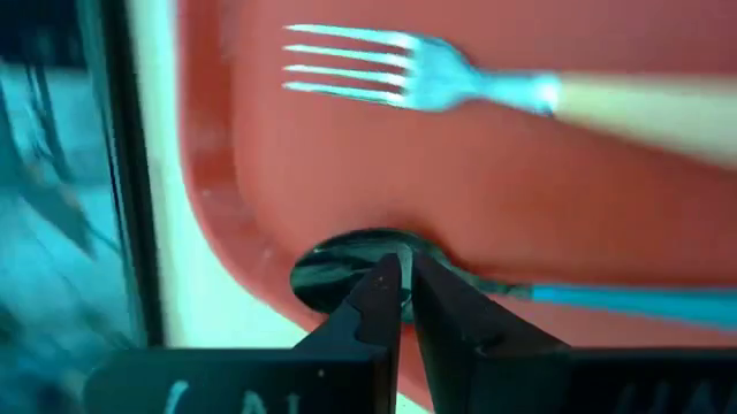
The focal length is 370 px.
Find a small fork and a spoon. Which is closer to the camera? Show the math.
Small fork: pixel (439, 82), depth ≈ 12.4 cm
Spoon: pixel (331, 268), depth ≈ 14.7 cm
Comparison: 12.4 < 14.7
Closer: small fork
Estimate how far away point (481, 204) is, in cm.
13.0
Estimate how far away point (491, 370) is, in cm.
5.3
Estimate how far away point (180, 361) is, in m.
0.04
